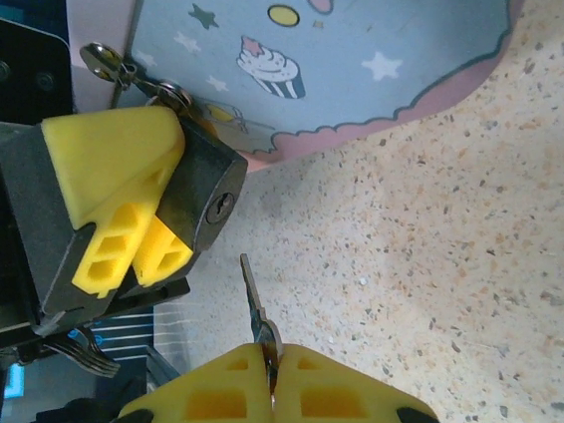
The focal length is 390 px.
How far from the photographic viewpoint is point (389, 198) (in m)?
0.167

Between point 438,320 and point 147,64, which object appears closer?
point 147,64

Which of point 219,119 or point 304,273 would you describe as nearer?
point 219,119

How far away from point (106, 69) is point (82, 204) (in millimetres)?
44

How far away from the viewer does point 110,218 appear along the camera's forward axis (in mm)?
108

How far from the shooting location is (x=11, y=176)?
11.7 centimetres

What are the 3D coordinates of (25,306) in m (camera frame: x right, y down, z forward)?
(-0.091, 0.034, 0.133)

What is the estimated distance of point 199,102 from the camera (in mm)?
113

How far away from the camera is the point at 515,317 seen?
0.118 metres

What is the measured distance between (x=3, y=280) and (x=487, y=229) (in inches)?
6.59

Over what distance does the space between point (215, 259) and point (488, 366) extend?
0.275 meters

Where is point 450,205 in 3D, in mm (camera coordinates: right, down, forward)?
(60, -2, 140)

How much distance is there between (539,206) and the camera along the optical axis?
0.113 meters

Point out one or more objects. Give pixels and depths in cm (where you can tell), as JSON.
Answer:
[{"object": "cartoon-printed tin", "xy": [347, 49]}, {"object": "key", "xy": [254, 296]}, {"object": "padlock", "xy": [204, 191], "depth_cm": 11.0}]

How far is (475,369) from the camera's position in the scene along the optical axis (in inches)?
5.05

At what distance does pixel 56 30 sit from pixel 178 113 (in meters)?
0.756

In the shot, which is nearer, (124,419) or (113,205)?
(124,419)

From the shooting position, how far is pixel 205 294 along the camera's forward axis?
393 millimetres
